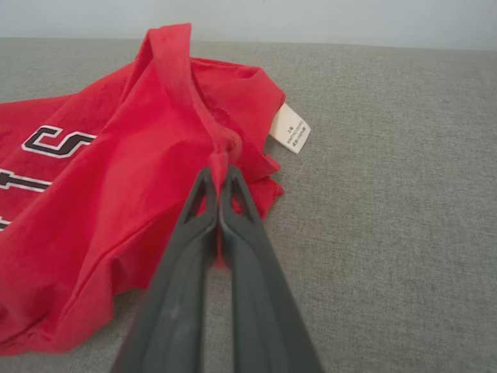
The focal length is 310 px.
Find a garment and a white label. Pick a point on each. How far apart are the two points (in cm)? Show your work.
Garment: at (90, 200), depth: about 17.1 cm
White label: at (290, 129), depth: about 22.6 cm
Offset in the image plane: about 12.8 cm
Depth offset = 22.6 - 17.1 = 5.5 cm
Straight-line distance = sqrt(offset in the image plane^2 + depth offset^2) = sqrt(12.8^2 + 5.5^2) = 13.9 cm
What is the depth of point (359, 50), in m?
0.333
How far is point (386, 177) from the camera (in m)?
0.204
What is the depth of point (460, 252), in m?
0.168
